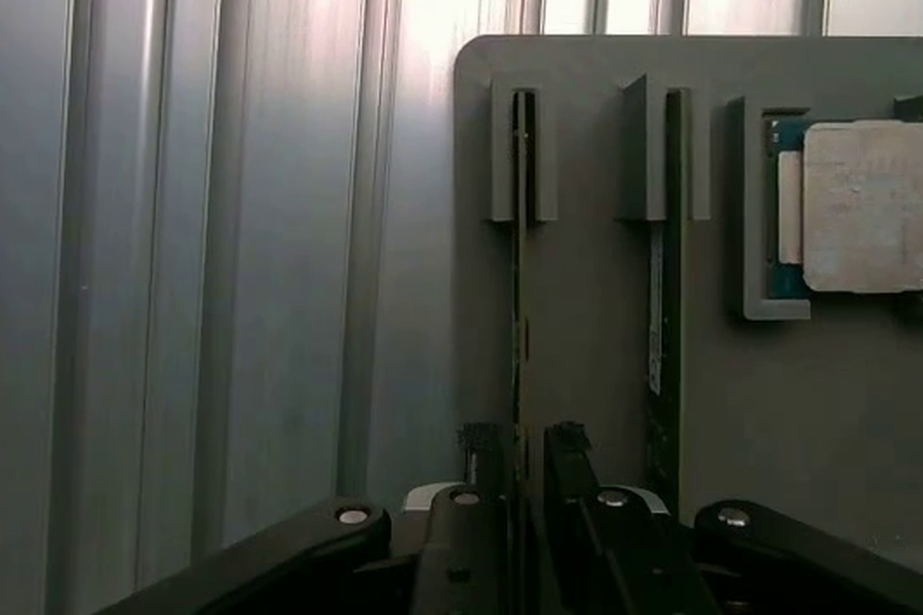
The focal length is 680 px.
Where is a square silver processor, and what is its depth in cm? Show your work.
Position in the image: (884, 182)
Opposite edges: (882, 122), (882, 291)
Span in the image = 291 - 122 = 169 px
True span ≈ 4.3 cm
Depth = focal length · true span / span in the image = 680 · 4.3 / 169 = 17.3 cm
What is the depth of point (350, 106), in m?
0.19
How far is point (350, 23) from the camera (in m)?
0.19
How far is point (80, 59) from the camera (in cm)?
18.5
